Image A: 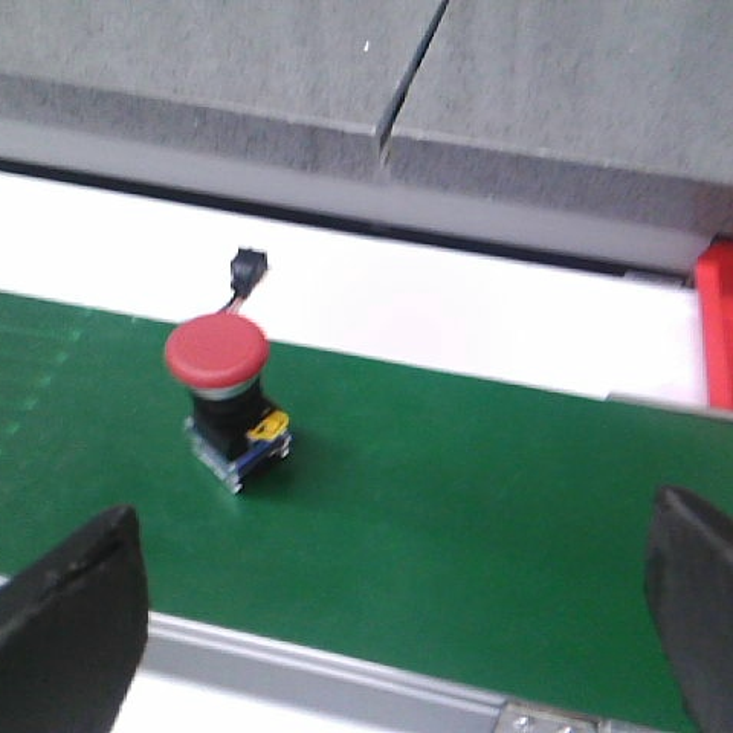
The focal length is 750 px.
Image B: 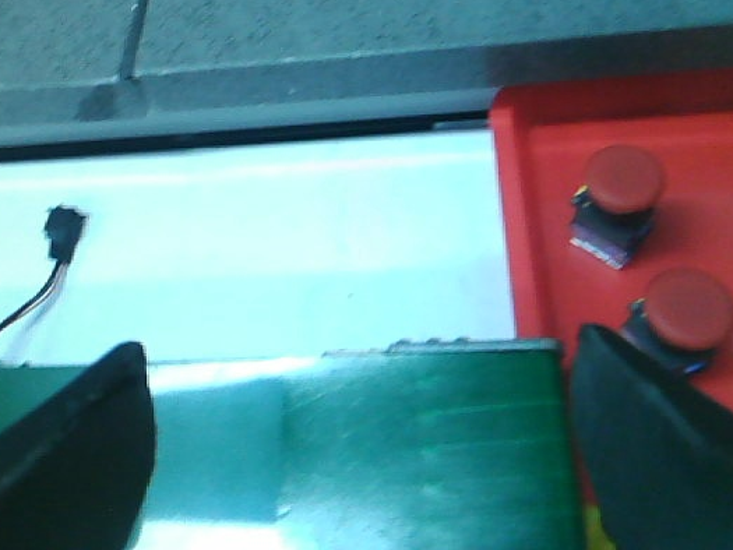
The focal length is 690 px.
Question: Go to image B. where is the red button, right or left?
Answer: Right.

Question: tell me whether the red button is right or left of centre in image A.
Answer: Left.

